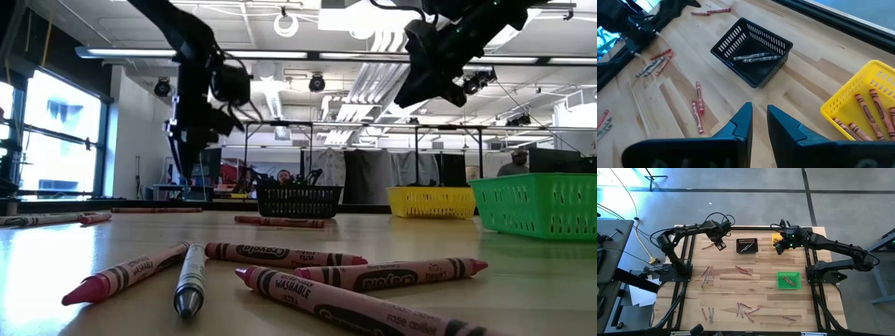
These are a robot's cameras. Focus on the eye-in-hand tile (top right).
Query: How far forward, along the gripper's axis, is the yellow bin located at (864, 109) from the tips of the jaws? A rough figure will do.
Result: 12 centimetres in the pointing direction.
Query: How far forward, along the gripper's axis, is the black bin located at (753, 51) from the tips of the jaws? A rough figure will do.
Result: 28 centimetres in the pointing direction.
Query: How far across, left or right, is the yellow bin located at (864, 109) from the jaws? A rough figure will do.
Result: 17 centimetres to the right, approximately.
